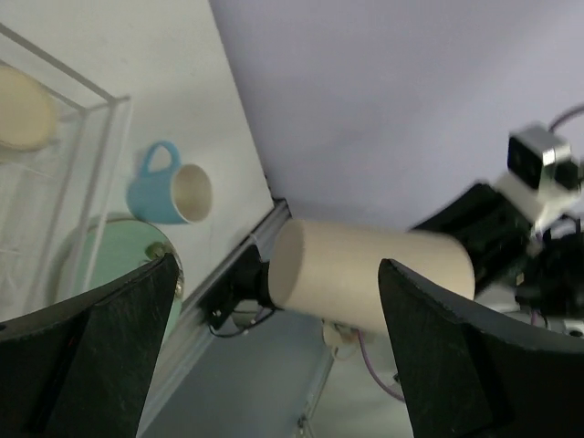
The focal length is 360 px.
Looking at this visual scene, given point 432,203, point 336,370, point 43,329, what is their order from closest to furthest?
point 43,329 < point 432,203 < point 336,370

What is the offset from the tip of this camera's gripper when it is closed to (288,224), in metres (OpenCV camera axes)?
(0.005, -0.016, 0.103)

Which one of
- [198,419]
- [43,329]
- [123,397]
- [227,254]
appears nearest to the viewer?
[43,329]

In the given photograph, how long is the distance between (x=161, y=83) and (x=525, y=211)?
542 mm

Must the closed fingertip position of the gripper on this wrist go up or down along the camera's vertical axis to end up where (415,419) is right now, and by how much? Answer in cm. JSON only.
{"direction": "down", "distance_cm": 4.1}

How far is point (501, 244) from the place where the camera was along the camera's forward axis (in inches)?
11.25

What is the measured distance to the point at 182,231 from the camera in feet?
1.981

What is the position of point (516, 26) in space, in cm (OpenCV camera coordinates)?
(37.6, -32.3, 58.7)

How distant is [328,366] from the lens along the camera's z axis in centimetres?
112.4

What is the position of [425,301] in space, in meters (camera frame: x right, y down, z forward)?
(0.037, 0.022, 0.097)

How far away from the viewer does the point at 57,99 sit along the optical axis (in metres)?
0.429

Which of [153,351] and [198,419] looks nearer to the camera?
[153,351]

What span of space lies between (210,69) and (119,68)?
0.216 m

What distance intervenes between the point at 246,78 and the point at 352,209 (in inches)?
15.40

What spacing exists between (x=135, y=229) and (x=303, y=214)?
0.500 meters

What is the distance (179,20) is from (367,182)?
498mm

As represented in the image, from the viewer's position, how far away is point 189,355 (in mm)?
598

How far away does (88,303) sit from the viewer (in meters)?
0.093

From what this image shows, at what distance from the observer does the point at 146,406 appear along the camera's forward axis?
0.517m

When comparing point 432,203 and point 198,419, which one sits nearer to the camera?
point 198,419

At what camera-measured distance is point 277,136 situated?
0.841 m

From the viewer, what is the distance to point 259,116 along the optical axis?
830mm

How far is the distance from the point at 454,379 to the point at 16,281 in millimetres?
450

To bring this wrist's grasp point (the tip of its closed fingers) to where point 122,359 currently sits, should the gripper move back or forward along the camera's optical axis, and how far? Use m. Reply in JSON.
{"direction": "back", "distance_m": 0.046}

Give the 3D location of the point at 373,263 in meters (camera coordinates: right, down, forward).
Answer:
(0.054, 0.027, 0.231)

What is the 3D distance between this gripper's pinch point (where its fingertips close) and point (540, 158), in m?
0.234

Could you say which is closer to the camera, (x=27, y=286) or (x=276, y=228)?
(x=27, y=286)
